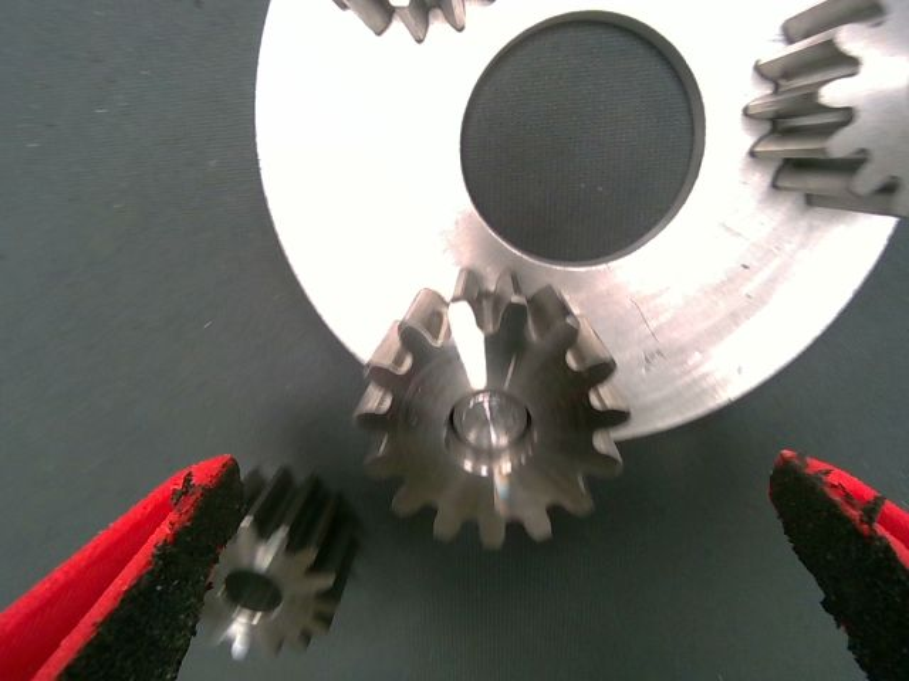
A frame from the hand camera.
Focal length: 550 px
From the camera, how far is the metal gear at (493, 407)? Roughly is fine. 108 mm.
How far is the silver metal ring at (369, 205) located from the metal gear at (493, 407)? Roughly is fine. 52 mm.
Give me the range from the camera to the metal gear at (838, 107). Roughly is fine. 90 mm.
